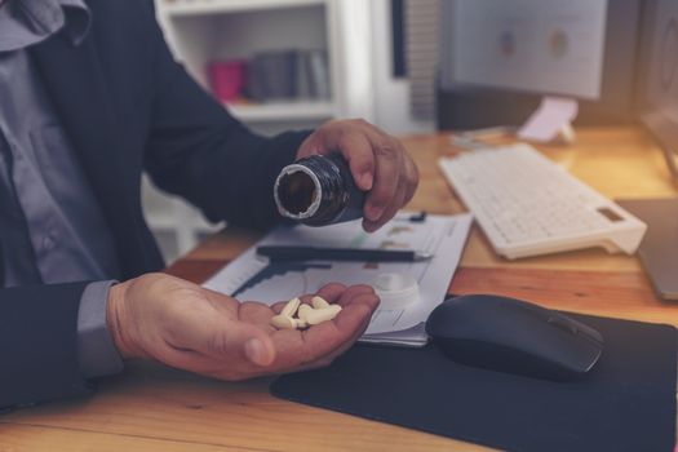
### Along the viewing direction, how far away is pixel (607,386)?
672 mm

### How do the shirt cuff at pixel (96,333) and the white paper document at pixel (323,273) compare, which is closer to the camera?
the shirt cuff

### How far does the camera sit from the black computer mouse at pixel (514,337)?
685 mm

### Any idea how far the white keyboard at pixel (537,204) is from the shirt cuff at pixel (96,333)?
443 mm

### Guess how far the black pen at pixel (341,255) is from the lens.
886 mm

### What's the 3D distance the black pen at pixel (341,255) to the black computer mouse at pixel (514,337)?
237 mm

